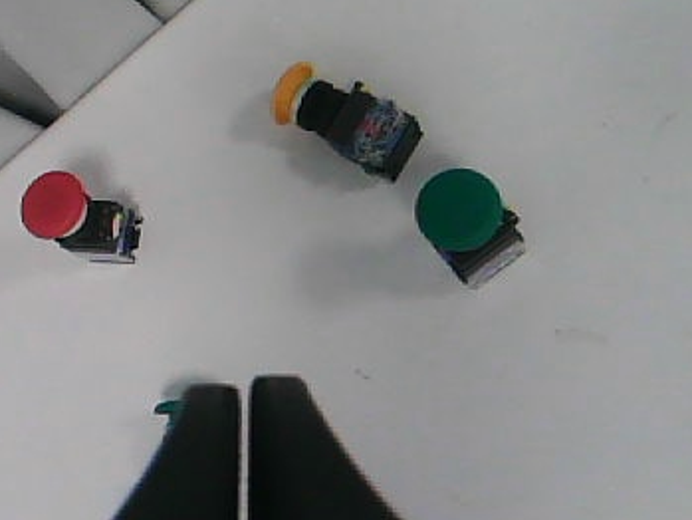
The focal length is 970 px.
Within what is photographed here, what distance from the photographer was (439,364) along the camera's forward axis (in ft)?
1.664

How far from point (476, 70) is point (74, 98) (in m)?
0.258

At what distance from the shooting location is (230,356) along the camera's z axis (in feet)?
1.784

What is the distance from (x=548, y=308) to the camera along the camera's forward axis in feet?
1.629

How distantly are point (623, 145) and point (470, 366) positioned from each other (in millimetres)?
136

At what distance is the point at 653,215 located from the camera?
49.2 centimetres

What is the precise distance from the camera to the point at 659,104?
0.504m

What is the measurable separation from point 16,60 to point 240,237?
0.539ft

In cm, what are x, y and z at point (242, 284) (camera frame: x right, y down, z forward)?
(-5.9, 1.4, 55.1)

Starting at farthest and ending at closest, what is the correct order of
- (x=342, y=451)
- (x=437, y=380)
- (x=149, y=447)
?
1. (x=149, y=447)
2. (x=437, y=380)
3. (x=342, y=451)

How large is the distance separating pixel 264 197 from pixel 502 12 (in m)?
0.169

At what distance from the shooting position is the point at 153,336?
0.560m

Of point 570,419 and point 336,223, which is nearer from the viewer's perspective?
point 570,419

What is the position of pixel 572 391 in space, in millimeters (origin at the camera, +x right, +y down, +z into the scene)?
(108, 63, 485)

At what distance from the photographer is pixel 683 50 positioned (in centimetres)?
50.7

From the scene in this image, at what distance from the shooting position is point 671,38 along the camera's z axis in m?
0.510

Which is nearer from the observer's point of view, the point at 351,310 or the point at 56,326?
the point at 351,310

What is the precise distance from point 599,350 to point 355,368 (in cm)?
12.2

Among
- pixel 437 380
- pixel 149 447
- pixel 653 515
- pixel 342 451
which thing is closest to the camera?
pixel 342 451

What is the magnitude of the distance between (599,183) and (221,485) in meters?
0.438

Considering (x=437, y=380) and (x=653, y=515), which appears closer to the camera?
(x=653, y=515)

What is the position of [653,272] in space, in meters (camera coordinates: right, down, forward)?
(0.147, 0.006, 0.486)

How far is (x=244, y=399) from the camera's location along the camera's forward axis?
1.744 feet
